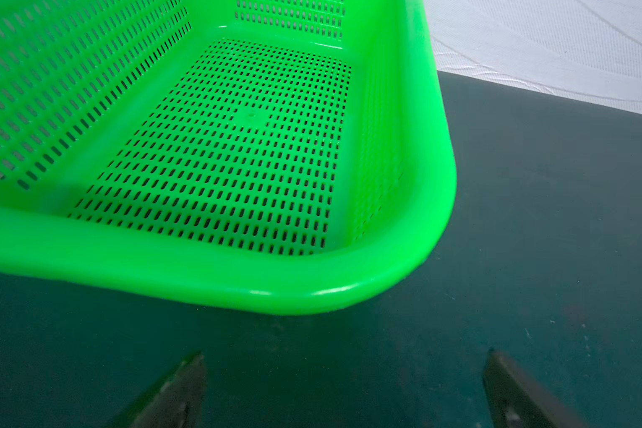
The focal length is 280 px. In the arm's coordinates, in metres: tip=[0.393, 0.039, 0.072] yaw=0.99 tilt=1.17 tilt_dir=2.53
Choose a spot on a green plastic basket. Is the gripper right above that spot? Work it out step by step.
Green plastic basket: at (294, 301)
Where the gripper would land: (334, 407)
Error right in the image ≈ -0.014 m
Error up in the image ≈ 0.011 m
Image right, in the arm's axes = (cos(yaw), sin(yaw)) = (cos(0.99), sin(0.99)) = (0.549, 0.836)
Image up, in the arm's axes = (-sin(yaw), cos(yaw)) = (-0.836, 0.549)
Move = error right · image right + error up · image up = -0.014 · (0.549, 0.836) + 0.011 · (-0.836, 0.549) = (-0.017, -0.006) m
New position = tip + move = (0.393, 0.039) + (-0.017, -0.006) = (0.376, 0.033) m
Length of the move = √((-0.017)² + (-0.006)²) = 0.018 m
Lined up (within 0.02 m)? 0.018 < 0.02, so yes
